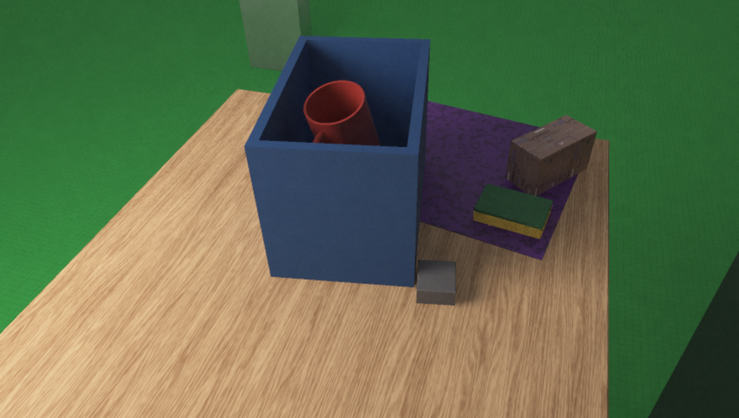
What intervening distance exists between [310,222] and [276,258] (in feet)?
0.287

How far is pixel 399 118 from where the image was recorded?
3.115 feet

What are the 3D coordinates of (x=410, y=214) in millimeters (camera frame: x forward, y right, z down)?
(701, 50, 7)

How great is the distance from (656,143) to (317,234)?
2.248m

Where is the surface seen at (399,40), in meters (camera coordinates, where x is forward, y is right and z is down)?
(0.868, 0.045, -0.253)

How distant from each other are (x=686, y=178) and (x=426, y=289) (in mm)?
2007

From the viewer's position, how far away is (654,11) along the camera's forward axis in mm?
3609

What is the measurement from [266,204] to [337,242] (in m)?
0.104

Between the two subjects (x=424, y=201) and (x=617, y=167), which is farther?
(x=617, y=167)

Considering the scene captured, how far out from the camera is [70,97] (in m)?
2.993

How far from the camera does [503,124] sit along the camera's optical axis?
3.571 feet

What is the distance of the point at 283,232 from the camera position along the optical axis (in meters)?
0.748

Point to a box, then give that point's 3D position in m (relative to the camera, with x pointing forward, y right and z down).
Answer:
(550, 155), at (0.882, 0.276, -0.082)

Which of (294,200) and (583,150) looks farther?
(583,150)

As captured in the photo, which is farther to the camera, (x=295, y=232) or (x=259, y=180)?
(x=295, y=232)

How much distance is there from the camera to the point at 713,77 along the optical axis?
2963 millimetres

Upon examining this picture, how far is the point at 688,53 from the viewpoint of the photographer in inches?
124.73

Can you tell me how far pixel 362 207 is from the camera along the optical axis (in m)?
0.704

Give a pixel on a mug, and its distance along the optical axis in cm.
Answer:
(338, 108), 81.6 cm
